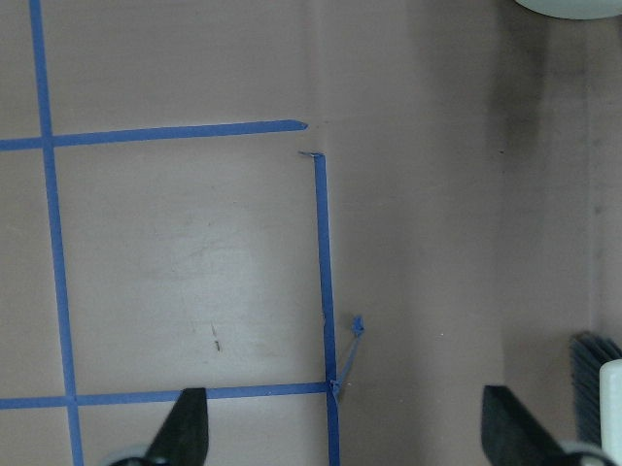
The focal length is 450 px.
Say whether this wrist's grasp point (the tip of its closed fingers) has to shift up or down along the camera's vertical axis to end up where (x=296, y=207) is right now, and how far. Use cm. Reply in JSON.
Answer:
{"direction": "up", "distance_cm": 8.1}

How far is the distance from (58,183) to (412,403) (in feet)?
1.198

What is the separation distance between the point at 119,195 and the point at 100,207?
1.9 cm

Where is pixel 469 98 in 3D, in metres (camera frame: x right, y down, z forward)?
(0.132, -0.116, 0.382)

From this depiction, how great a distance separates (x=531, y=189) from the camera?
389 millimetres

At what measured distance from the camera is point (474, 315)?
15.66 inches

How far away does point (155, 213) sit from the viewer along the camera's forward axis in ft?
1.275

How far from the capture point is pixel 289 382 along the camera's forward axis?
1.323 feet

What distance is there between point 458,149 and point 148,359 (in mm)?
328

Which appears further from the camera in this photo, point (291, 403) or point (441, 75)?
point (291, 403)

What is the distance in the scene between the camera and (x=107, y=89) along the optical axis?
1.243 feet

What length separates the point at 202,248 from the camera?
392 mm

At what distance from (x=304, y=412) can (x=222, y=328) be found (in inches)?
4.18

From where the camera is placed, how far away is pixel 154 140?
15.08 inches

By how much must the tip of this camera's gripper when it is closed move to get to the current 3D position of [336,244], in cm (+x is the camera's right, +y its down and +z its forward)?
(0.8, -4.9, 23.2)

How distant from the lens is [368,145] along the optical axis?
38.5 centimetres

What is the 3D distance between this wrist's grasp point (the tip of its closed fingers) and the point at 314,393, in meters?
0.259

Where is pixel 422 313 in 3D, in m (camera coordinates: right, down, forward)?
(0.096, 0.069, 0.398)

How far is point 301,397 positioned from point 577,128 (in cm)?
33.6

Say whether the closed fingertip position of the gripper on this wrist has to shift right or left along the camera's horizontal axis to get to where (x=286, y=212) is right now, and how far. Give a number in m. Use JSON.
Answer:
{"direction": "left", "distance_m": 0.036}

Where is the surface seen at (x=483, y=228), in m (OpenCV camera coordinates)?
(0.148, -0.005, 0.392)

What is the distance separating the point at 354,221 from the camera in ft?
1.282

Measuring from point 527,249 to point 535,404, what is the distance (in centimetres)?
13.9
